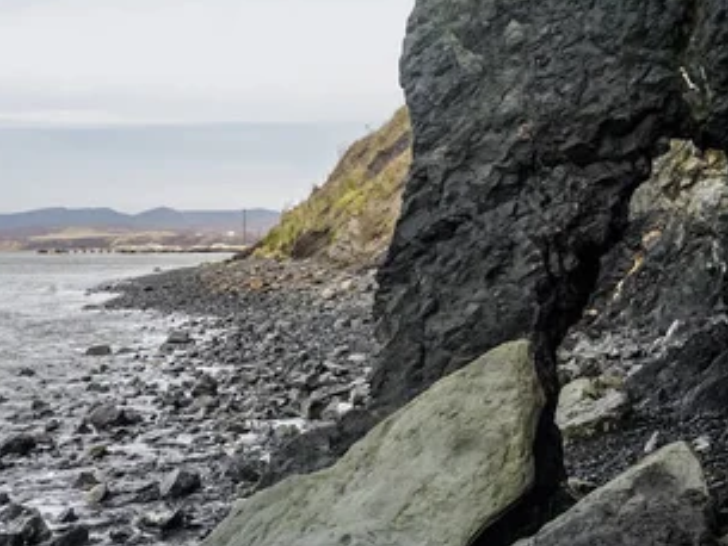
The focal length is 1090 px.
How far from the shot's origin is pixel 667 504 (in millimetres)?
8167

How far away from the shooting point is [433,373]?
33.3 feet

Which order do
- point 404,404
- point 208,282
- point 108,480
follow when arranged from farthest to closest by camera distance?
1. point 208,282
2. point 108,480
3. point 404,404

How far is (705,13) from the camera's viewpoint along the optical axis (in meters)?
9.58

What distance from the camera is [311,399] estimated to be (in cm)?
1949

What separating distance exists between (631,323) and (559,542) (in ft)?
41.7

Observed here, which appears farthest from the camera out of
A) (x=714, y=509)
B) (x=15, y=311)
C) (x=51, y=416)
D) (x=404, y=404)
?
(x=15, y=311)

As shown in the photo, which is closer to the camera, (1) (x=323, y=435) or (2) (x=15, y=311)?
(1) (x=323, y=435)

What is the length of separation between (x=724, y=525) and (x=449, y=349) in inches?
112

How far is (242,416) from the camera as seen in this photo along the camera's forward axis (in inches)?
776

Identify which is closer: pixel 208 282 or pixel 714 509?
pixel 714 509

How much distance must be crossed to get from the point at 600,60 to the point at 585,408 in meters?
5.66

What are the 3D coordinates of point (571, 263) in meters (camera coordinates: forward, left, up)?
(10.08, -1.92, 0.09)

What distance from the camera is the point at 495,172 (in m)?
10.3

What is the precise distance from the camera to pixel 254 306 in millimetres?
47361

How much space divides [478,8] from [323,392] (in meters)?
11.0

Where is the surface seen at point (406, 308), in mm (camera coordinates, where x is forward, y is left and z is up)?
(10594, -416, -342)

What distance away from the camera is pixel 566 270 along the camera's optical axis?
1008 centimetres

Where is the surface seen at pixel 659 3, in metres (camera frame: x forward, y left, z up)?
(9.84, -2.70, 2.46)

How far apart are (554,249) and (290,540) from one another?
351 cm

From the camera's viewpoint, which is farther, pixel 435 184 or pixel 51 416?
pixel 51 416

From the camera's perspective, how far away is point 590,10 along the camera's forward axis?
1004 centimetres

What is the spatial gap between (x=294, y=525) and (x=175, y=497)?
16.5 feet
